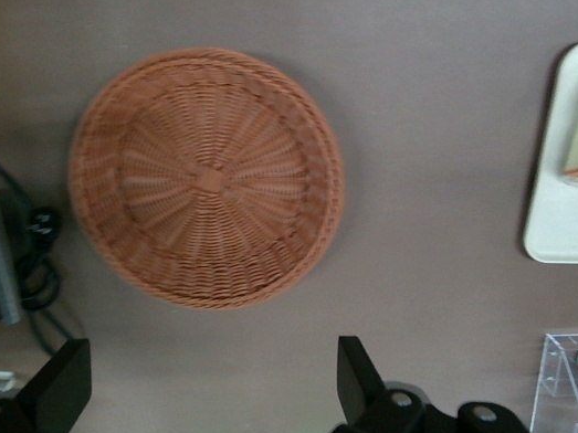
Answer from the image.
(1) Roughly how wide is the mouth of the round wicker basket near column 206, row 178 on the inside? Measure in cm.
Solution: 27.6 cm
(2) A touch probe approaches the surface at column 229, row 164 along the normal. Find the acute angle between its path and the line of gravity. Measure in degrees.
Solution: 1 degree
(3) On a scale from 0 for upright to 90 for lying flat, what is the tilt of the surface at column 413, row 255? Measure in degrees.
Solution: 90 degrees
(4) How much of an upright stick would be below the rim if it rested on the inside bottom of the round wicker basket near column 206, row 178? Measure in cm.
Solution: 4.3 cm
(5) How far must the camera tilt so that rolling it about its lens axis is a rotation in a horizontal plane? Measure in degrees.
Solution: 21 degrees
